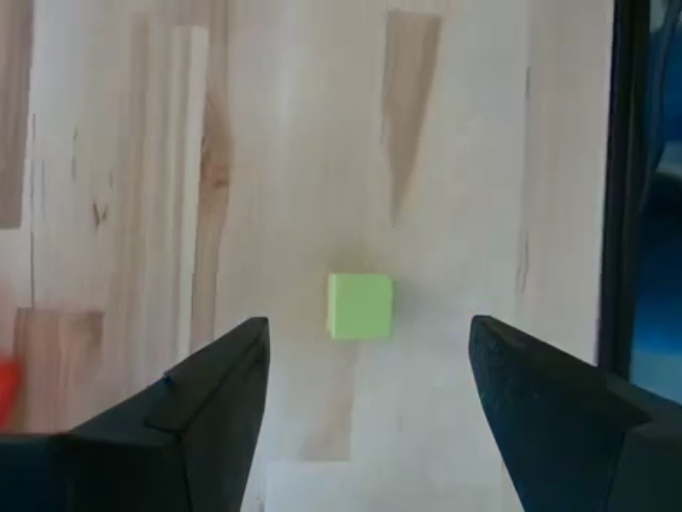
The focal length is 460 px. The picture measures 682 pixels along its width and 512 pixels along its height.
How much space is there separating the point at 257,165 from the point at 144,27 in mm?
92

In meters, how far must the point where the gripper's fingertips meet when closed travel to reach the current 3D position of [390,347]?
0.148

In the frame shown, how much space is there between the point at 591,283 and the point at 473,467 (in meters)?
0.126

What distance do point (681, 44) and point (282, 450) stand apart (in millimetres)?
330

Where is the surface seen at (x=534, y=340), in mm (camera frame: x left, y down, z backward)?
(-39, 17, -92)

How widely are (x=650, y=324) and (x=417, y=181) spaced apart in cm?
16.4

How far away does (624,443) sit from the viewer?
0.060 metres

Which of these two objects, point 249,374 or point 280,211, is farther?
point 280,211

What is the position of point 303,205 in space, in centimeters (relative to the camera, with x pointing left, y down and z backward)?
(2.0, -2.7, -24.8)

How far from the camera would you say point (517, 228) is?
0.864ft

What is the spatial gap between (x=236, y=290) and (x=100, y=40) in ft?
0.483

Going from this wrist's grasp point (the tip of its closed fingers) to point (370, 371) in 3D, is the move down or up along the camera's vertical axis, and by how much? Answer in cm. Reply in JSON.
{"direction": "down", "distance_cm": 4.3}

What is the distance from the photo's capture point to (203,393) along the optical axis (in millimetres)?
68

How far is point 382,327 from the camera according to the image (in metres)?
0.248

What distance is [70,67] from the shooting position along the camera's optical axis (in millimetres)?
233

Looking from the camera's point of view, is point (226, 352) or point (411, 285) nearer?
point (226, 352)

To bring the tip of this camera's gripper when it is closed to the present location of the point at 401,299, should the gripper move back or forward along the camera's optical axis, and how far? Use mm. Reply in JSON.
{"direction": "forward", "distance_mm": 145}

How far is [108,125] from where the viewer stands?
0.235 metres

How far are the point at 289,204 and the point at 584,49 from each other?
0.195 m

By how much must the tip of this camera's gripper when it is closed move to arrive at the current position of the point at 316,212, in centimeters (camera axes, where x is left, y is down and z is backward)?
(2.2, -4.3, -13.9)

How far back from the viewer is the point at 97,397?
9.15 inches

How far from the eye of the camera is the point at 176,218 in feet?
0.784

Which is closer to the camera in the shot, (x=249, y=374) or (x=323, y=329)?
(x=249, y=374)

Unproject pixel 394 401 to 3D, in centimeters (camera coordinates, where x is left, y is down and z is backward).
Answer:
(-2.9, 8.0, -25.3)

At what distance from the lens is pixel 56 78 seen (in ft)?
0.761
